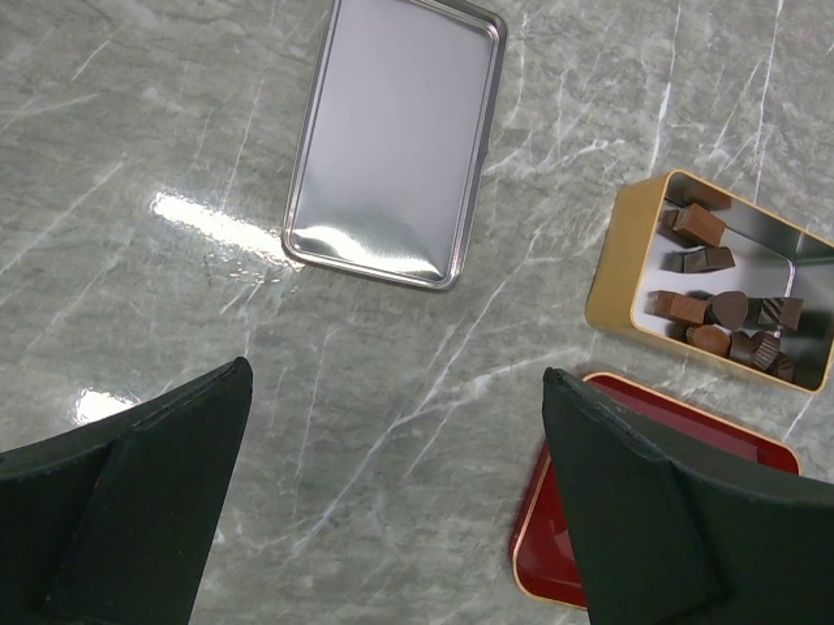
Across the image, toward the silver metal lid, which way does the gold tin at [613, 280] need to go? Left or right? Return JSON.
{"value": "left"}
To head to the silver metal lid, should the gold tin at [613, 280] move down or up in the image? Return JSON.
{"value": "up"}
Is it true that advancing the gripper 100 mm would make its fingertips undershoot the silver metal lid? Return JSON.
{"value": true}
